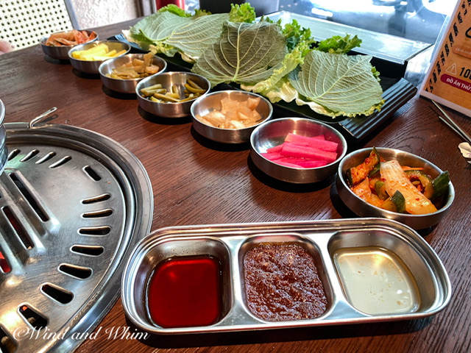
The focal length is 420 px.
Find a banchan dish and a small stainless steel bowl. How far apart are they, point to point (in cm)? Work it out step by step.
Banchan dish: at (324, 254), depth: about 30.1 cm
Small stainless steel bowl: at (383, 213), depth: about 31.6 cm
Gap across the image: about 5.6 cm
Depth gap = 31.6 - 30.1 = 1.5 cm
Straight-line distance = sqrt(gap across the image^2 + depth gap^2) = sqrt(5.6^2 + 1.5^2) = 5.8 cm
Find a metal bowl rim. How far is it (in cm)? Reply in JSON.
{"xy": [387, 212], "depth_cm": 31.5}
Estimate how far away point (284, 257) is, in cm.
30.5
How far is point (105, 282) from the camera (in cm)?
29.7
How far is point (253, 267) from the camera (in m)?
0.299
